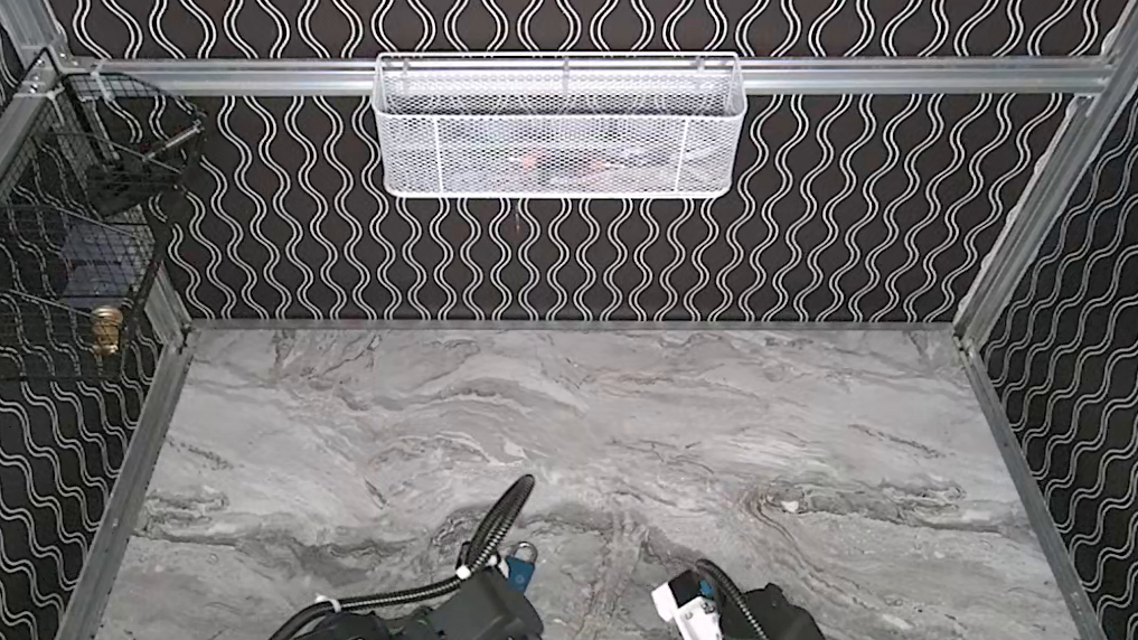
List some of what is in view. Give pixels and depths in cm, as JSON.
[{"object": "aluminium back horizontal rail", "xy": [1081, 72], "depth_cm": 93.6}, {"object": "brass padlock in basket", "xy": [106, 319], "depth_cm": 82.3}]
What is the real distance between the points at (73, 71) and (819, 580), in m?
1.02
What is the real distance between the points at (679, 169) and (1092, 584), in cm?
69.9
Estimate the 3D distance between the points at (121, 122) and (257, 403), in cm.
37.9
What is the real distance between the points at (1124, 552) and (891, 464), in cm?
26.0
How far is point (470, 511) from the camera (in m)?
1.03
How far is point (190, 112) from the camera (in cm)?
97.6
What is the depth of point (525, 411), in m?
1.12
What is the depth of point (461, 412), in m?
1.13
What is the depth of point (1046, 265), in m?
1.09
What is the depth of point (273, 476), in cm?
105.9
